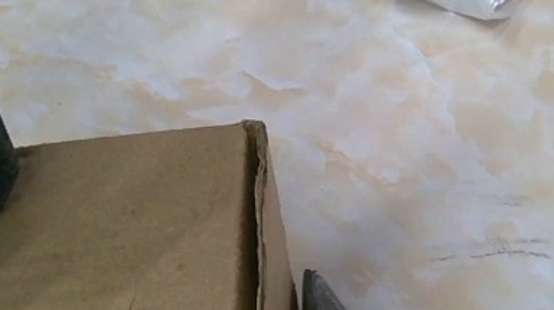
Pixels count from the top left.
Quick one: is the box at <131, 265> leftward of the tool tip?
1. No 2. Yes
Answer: 2
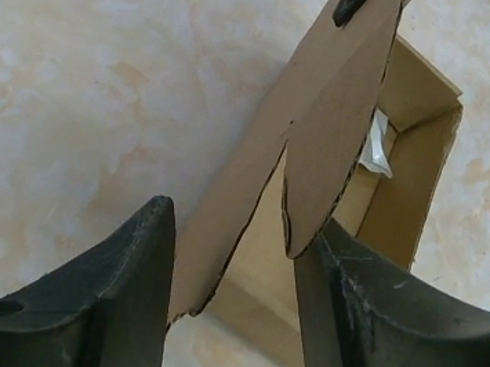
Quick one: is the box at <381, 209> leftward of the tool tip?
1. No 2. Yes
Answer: 1
